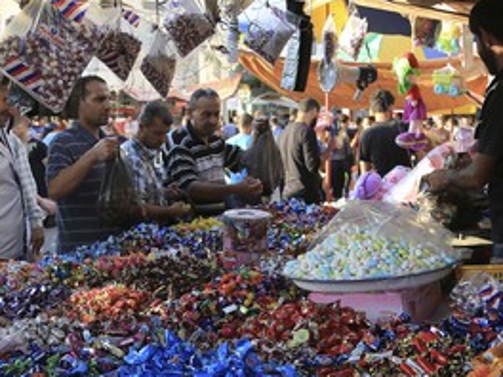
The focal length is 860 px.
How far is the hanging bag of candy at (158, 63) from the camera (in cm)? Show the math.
Edges: (155, 28), (164, 98)
True span ≈ 35.1 cm
Span in pixels = sqrt((164 - 155)^2 + (98 - 28)^2) = 71 px
Depth = focal length * true span / span in pixels = 860 * 35.1 / 71 = 425.2 cm
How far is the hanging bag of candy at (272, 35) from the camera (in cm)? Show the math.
Edges: (286, 8), (257, 55)
True span ≈ 29.2 cm
Span in pixels = sqrt((286 - 257)^2 + (55 - 8)^2) = 55 px
Depth = focal length * true span / span in pixels = 860 * 29.2 / 55 = 456.6 cm
